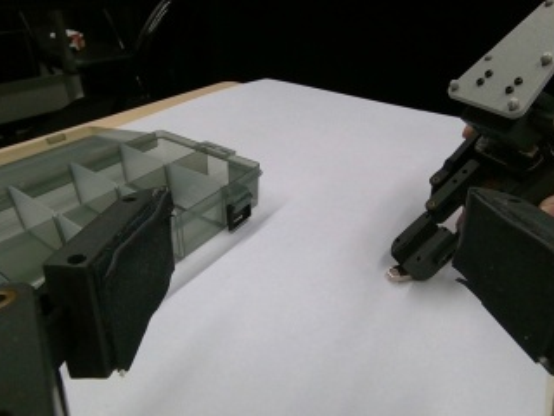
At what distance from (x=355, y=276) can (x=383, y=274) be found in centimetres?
2.1

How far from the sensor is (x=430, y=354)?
0.218 metres

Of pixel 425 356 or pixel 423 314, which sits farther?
pixel 423 314

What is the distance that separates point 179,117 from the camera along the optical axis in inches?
21.25

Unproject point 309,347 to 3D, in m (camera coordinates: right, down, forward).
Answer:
(0.019, 0.083, 0.221)

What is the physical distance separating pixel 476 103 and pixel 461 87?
0.018 metres

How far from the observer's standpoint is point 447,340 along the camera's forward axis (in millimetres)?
226

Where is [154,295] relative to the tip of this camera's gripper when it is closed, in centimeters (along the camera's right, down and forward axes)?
(-4.5, 1.9, -1.8)

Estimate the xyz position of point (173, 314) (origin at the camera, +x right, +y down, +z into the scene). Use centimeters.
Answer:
(-6.5, 6.8, 24.1)

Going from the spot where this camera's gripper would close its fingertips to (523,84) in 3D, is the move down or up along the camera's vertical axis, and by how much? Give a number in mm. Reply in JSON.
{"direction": "up", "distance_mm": 71}

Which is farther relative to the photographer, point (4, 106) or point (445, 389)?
point (4, 106)

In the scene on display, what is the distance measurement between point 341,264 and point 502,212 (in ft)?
0.666

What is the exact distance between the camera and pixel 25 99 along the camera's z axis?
159.8 centimetres

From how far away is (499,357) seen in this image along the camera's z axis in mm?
216

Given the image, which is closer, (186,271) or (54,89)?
(186,271)

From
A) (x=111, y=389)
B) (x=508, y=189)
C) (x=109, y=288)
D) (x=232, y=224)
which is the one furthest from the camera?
(x=232, y=224)

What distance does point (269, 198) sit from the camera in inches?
14.22

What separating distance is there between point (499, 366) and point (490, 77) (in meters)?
0.171

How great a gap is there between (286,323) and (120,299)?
0.172 meters

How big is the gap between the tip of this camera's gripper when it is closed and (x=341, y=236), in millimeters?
207

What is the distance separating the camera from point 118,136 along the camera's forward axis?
0.438 m

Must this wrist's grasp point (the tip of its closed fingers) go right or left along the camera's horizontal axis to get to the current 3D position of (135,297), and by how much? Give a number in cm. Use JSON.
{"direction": "left", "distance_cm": 4.5}

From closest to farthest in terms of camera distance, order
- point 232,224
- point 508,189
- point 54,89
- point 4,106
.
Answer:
point 508,189
point 232,224
point 4,106
point 54,89

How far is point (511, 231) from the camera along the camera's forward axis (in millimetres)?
81

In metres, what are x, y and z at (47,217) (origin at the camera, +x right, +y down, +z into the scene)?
(-0.159, 0.007, 0.267)

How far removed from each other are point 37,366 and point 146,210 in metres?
0.043

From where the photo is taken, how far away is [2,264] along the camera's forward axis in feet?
0.778
